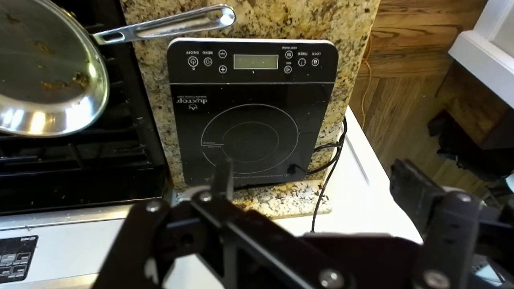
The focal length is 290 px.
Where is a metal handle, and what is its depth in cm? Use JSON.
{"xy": [202, 19], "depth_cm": 36.6}
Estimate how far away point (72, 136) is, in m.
0.589
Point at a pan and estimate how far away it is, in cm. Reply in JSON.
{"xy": [54, 77], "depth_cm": 48.4}
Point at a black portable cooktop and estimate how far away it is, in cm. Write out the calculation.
Location: (252, 84)
Opposite edges: (174, 111), (324, 114)
Span in the image = sqrt((324 - 174)^2 + (114 - 111)^2) = 150 px
Real span: about 28.6 cm
Distance from the camera = focal length * real span / span in the image = 290 * 28.6 / 150 = 55.3 cm
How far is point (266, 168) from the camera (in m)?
0.689
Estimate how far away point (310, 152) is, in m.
0.667
